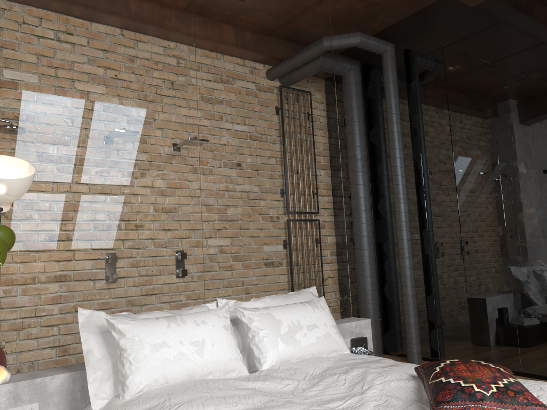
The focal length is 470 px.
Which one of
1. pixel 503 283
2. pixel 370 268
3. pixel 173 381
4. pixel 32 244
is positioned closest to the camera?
pixel 173 381

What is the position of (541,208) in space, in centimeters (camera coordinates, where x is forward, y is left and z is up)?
(369, -209, -3)

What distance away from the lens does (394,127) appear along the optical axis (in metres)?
4.56

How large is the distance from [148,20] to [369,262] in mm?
3034

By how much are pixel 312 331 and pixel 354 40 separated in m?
2.78

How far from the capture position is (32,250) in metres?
2.63

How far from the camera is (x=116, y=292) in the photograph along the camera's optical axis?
2.88 meters

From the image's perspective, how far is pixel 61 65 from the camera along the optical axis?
112 inches

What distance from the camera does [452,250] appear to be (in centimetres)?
429

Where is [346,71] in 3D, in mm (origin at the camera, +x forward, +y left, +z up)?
(5007, -771, 1409)

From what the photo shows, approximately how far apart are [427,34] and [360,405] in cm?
371

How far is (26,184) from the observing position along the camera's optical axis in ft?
6.96

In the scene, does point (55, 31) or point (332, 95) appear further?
point (332, 95)

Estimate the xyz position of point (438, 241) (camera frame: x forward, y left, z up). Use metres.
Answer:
(4.41, -1.54, -0.34)

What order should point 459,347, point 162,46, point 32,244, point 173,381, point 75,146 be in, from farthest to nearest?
point 459,347, point 162,46, point 75,146, point 32,244, point 173,381

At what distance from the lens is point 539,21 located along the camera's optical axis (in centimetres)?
373

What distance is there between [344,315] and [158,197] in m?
1.89

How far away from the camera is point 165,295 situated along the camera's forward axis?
3069 millimetres

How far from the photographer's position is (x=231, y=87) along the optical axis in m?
3.58

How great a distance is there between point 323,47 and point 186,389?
3.17m

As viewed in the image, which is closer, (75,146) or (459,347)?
(75,146)

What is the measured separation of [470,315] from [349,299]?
1.08m

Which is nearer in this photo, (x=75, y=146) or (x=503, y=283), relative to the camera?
(x=75, y=146)
